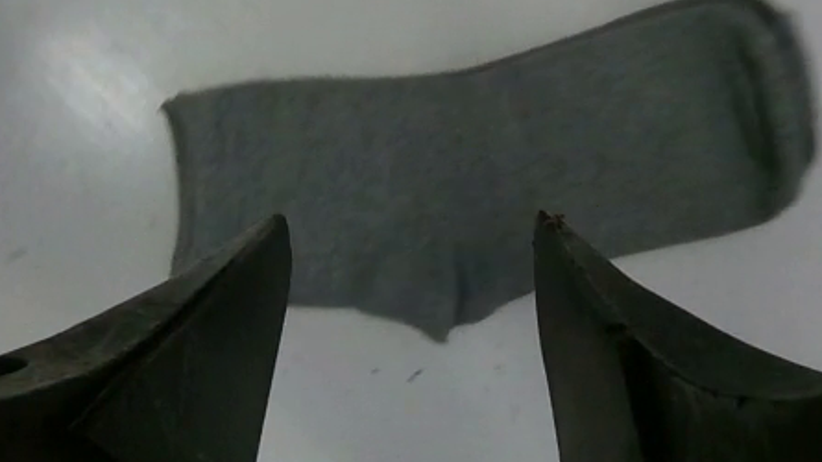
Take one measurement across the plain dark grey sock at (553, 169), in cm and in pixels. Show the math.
Physical size ≈ 24.1 cm
Endpoints: (176, 243), (816, 119)
Size in the image = √((816 − 176)² + (243 − 119)²) = 652 px
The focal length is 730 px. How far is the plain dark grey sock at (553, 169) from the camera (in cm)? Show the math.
Distance = focal length × physical size / size in the image = 730 × 24.1 / 652 = 27.0 cm
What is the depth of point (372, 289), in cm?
27.8
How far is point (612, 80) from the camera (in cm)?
27.5
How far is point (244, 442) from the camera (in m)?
0.116
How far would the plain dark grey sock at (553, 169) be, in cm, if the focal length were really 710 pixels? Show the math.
Distance = focal length × physical size / size in the image = 710 × 24.1 / 652 = 26.2 cm
